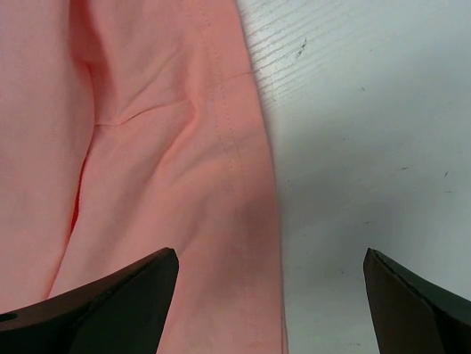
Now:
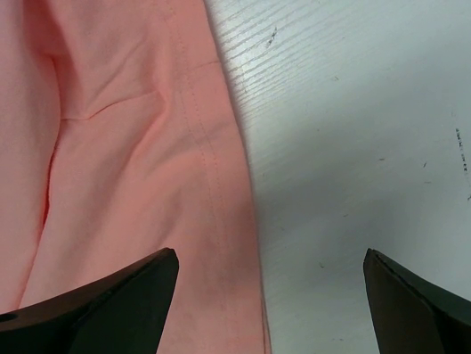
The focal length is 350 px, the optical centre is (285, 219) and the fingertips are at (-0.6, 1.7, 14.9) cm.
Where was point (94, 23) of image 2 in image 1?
[132, 33]
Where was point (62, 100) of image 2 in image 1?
[96, 106]
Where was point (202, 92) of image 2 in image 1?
[233, 101]
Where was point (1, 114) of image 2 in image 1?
[42, 119]
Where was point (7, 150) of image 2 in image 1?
[45, 154]
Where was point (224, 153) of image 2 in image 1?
[252, 161]
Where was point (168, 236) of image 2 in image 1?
[193, 241]
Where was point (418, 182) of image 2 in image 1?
[440, 191]
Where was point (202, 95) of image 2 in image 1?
[233, 104]
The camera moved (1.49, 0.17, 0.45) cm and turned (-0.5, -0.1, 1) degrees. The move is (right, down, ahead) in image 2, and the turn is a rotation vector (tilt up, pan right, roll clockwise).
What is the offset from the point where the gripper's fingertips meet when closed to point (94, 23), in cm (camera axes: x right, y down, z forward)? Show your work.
Same point in image 1: (132, 33)
Lens distortion: small
Corrected for the turn = (132, 33) rotated by (0.5, 0.1, -1) degrees = (129, 32)
Disparity in x = 129 - 94 = 35 px
Pixels from centre = 129 - 285 = -156 px
Depth = (focal length × move right - pixels from centre × move ahead) / disparity = (350 × 1.49 - (-156) × 0.45) / 35 = (521.5 - (-70.2)) / 35 = 591.7 / 35 = 16.9 cm
Right of the camera ≈ -9.4 cm
Down from the camera ≈ -9.6 cm
Offset = (right, down, depth) - fingertips = (-9.4, -9.6, 16.9) - (-0.6, 1.7, 14.9) = (-8.8, -11.3, 2.0) cm
Between the fingers? no
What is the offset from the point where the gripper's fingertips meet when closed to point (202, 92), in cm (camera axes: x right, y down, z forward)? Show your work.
Same point in image 1: (233, 101)
Lens distortion: small
Corrected for the turn = (233, 101) rotated by (0.5, 0.1, -1) degrees = (231, 99)
Disparity in x = 231 - 202 = 29 px
Pixels from centre = 231 - 285 = -54 px
Depth = (focal length × move right - pixels from centre × move ahead) / disparity = (350 × 1.49 - (-54) × 0.45) / 29 = (521.5 - (-24.3)) / 29 = 545.8 / 29 = 18.8 cm
Right of the camera = (x - centre x) × depth / focal length = (202 - 285) × 18.8 / 350 = -4.5 cm
Down from the camera = (y - centre y) × depth / focal length = (92 - 219) × 18.8 / 350 = -6.8 cm
Offset = (right, down, depth) - fingertips = (-4.5, -6.8, 18.8) - (-0.6, 1.7, 14.9) = (-3.9, -8.5, 3.9) cm
Between the fingers? no
